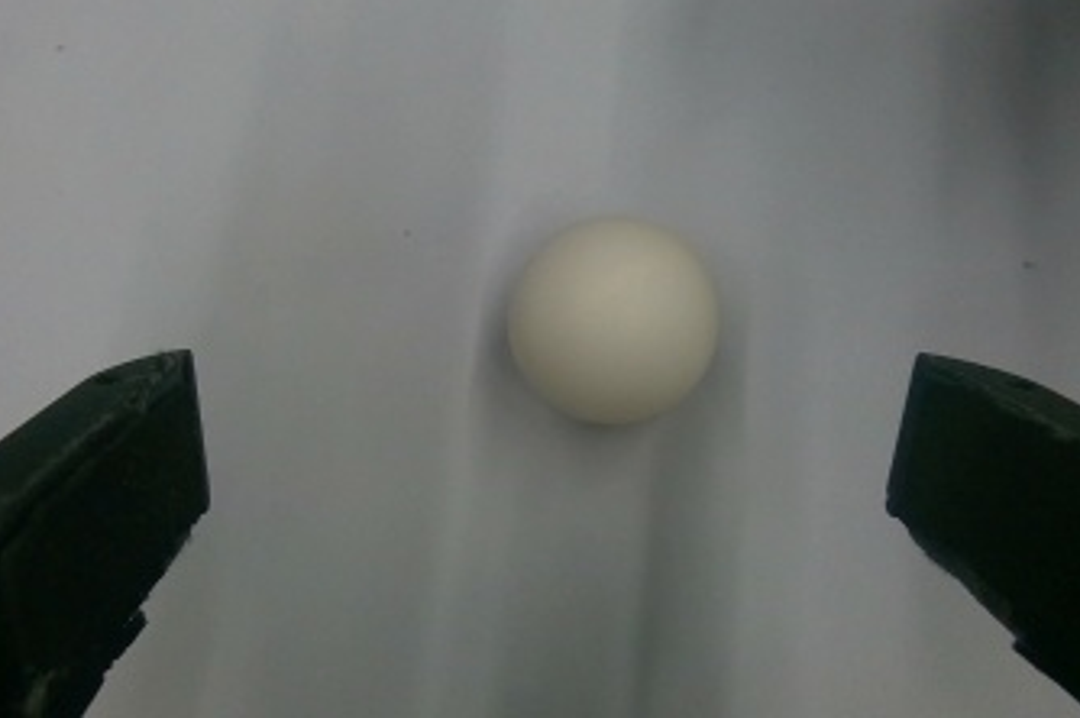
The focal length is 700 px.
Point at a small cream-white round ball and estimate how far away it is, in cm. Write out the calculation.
Position in the image: (609, 321)
Edge pixels: (525, 265), (703, 377)
Apparent span = √((703 − 525)² + (377 − 265)²) = 210 px
Physical span ≈ 4.0 cm
Depth = focal length × physical span / apparent span = 700 × 4.0 / 210 = 13.3 cm
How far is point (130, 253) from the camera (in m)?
0.195
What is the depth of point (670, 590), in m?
0.147
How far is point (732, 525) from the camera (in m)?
0.148
